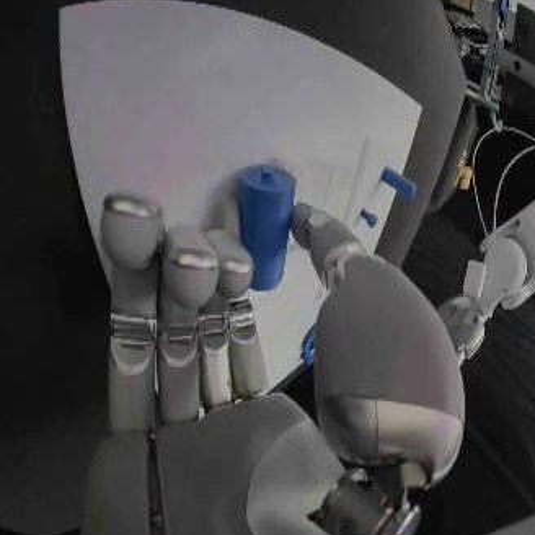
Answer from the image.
(1) which one closer to camera, the cylinder or the board?
Solution: The board.
(2) Would a 0.043 m slot accommodate the cylinder widthwise?
Solution: Yes.
